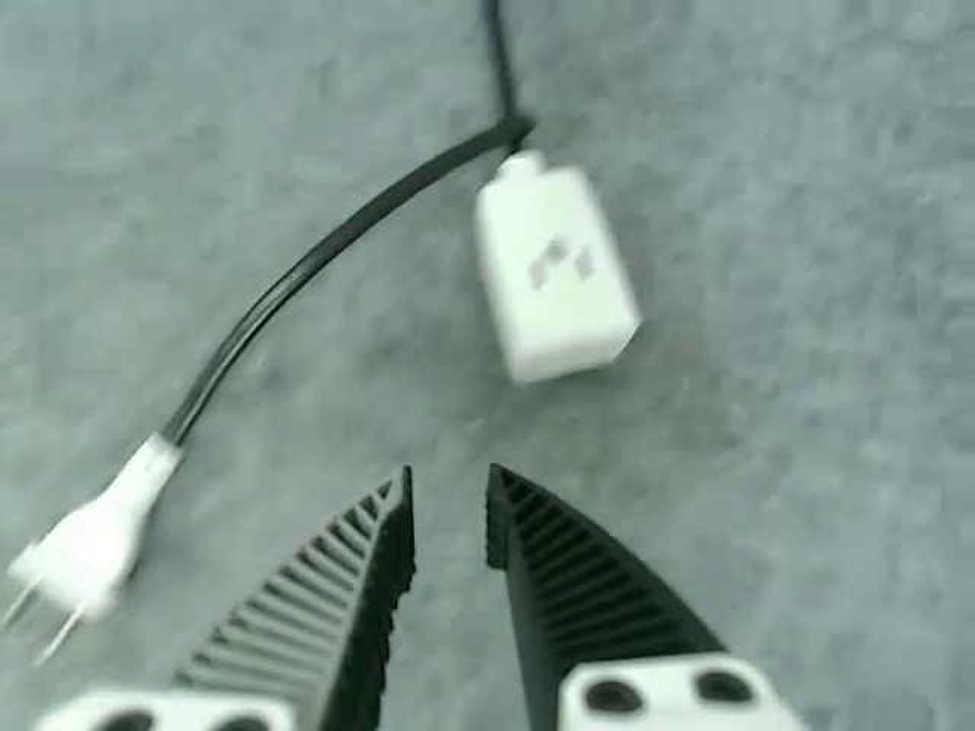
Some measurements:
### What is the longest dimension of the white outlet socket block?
0.058 m

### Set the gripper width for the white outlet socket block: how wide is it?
0.034 m

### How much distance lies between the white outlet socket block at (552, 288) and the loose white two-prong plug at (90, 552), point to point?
0.121 m

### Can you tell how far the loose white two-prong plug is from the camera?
0.155 m

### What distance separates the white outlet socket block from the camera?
0.166 m

